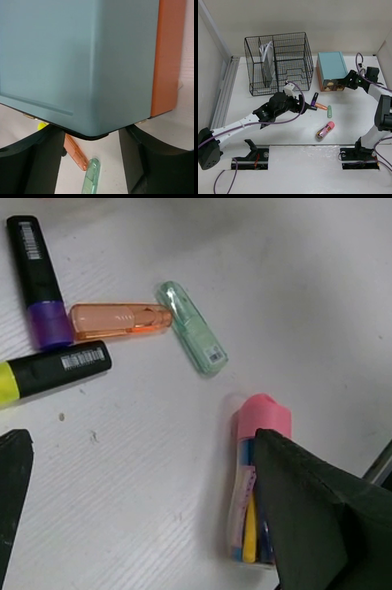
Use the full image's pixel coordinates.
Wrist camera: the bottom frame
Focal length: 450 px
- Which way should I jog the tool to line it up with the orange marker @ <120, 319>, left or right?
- From what I can see, left.
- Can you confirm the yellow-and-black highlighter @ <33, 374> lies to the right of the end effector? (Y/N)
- N.
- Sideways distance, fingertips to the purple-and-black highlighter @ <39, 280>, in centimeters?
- It comes to 7.7 cm left.
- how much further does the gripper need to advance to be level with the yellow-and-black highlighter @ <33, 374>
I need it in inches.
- 4.6 in ahead.
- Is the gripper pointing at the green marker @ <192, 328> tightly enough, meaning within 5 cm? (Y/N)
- N.
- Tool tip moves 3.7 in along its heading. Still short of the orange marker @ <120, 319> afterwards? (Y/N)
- Y.
